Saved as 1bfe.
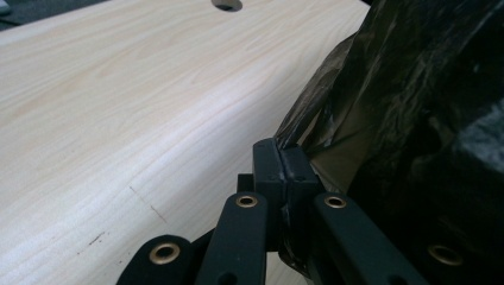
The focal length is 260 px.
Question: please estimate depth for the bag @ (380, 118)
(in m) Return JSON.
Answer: {"estimate_m": 0.084}

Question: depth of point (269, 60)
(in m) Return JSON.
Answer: {"estimate_m": 0.345}

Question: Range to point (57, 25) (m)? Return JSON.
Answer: {"estimate_m": 0.302}

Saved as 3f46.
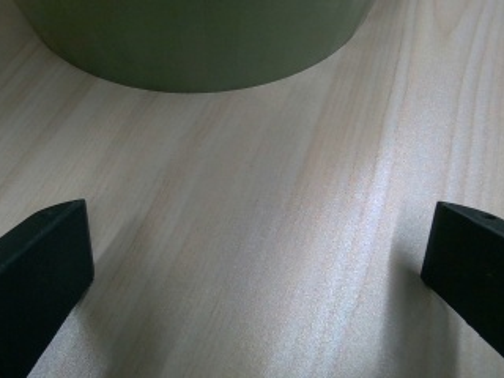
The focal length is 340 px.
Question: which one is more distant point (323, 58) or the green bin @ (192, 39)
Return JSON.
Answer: {"estimate": "point (323, 58)"}

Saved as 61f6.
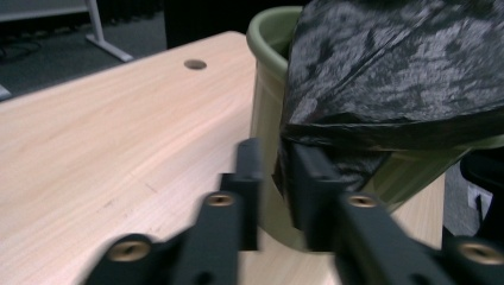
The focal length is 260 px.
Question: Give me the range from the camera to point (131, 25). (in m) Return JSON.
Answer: {"estimate_m": 2.326}

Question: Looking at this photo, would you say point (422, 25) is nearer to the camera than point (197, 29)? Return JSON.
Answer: {"estimate": true}

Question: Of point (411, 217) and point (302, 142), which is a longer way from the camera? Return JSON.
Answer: {"estimate": "point (411, 217)"}

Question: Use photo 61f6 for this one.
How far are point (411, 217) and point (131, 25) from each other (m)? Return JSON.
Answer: {"estimate_m": 2.647}

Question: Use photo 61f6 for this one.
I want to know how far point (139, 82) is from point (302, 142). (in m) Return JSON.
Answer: {"estimate_m": 0.452}

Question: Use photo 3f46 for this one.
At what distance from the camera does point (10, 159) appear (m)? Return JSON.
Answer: {"estimate_m": 0.108}

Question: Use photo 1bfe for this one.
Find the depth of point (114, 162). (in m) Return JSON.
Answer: {"estimate_m": 0.228}

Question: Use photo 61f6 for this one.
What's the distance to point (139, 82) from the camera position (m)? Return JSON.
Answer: {"estimate_m": 0.472}

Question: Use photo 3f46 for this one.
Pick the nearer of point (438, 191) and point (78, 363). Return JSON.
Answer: {"estimate": "point (78, 363)"}

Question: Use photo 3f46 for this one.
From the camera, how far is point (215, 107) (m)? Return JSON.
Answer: {"estimate_m": 0.123}

